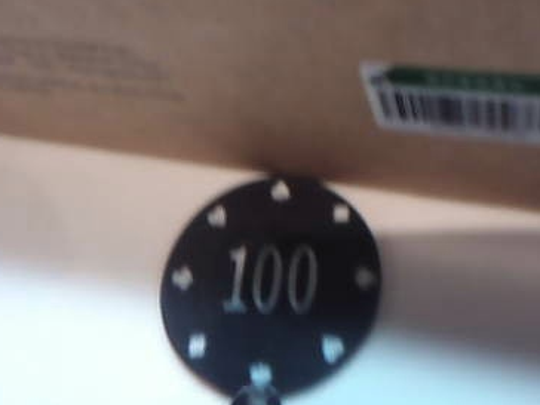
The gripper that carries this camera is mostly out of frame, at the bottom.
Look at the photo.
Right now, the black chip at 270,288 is 0.023 meters from the gripper tips.
